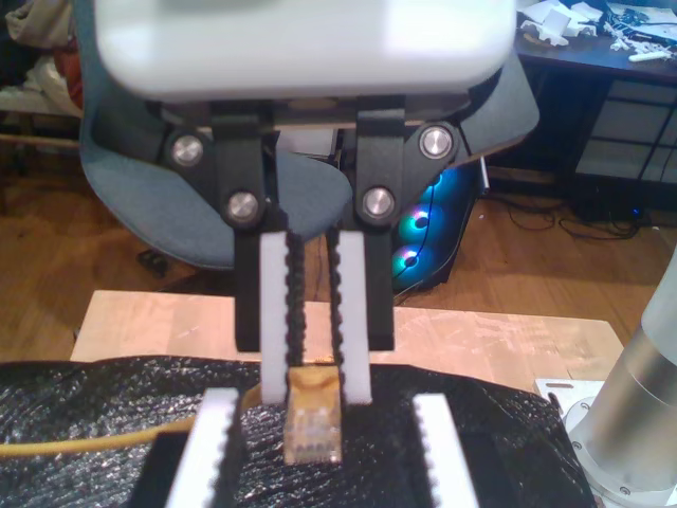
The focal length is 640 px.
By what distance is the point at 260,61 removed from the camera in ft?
0.452

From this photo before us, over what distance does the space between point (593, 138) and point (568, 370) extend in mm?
2266

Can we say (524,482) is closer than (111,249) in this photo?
Yes

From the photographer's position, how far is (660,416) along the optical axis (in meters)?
0.521

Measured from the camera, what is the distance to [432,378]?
57.7cm

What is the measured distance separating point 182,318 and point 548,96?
7.638 feet

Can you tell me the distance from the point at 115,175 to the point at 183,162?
142.0 cm

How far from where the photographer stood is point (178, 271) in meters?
2.039

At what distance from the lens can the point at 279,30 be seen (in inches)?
5.34

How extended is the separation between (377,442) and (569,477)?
0.500 ft

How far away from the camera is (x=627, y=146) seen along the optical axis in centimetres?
276.1

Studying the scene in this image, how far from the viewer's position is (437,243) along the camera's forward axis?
201.6 cm

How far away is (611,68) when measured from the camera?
1.842m

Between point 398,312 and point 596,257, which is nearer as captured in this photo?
point 398,312

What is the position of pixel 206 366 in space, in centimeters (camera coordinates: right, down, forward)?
(-11.2, 9.1, 54.3)

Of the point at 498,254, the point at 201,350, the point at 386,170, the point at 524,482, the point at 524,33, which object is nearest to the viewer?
the point at 386,170

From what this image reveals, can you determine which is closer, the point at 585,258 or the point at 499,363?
the point at 499,363

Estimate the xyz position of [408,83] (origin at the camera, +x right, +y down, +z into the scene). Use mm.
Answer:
(15, -39, 142)

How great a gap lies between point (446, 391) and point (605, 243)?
2.245 m

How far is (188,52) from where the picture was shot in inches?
5.40

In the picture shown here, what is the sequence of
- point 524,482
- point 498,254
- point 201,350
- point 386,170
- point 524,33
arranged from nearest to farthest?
point 386,170 < point 524,482 < point 201,350 < point 524,33 < point 498,254

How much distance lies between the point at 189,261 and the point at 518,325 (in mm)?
770

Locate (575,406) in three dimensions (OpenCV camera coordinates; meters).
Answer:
(0.232, 0.146, 0.639)
